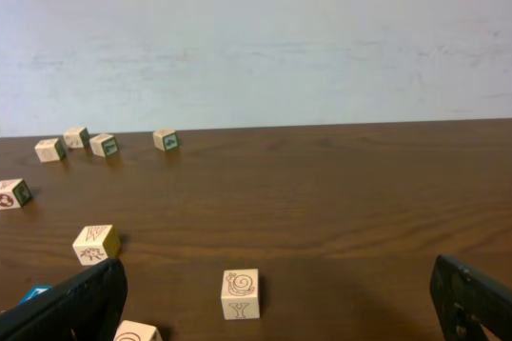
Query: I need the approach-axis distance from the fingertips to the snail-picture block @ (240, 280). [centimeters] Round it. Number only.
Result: 13
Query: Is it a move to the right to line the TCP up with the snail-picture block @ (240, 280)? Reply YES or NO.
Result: NO
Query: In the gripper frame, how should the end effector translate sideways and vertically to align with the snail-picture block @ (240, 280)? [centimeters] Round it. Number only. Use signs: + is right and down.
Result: -3, 12
